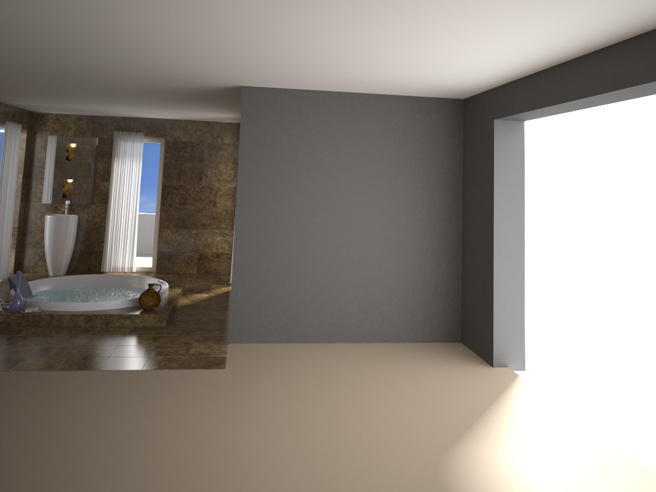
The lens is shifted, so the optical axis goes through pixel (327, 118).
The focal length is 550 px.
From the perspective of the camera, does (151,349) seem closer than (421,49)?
No

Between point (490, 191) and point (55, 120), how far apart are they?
277 inches

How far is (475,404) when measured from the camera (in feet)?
13.2

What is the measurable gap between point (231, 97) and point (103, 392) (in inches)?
131

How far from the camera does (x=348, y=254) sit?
5548 mm

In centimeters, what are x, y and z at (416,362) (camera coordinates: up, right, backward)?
(-218, 79, -493)

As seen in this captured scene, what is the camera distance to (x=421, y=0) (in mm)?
2799

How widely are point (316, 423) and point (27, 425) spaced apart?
180cm

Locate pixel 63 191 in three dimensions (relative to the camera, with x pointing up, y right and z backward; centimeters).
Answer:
(-115, -421, -880)

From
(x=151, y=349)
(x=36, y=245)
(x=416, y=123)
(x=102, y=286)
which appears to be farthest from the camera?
(x=36, y=245)

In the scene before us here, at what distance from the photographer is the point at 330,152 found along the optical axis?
5630mm

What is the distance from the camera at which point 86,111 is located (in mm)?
8501

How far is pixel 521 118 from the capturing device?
16.4 feet

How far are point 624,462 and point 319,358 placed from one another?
2494mm

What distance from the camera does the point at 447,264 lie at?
5.68m

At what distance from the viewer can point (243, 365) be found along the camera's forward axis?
185 inches

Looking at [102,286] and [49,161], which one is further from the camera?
[49,161]

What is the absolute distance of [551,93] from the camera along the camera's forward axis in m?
4.16

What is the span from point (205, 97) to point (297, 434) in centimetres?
393

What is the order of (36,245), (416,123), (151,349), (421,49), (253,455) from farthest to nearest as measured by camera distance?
(36,245) → (416,123) → (151,349) → (421,49) → (253,455)

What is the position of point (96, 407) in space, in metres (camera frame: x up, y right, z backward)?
(-1.95, -1.57, -3.75)

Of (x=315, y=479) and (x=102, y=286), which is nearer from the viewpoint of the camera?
(x=315, y=479)

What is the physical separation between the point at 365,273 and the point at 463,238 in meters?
1.08
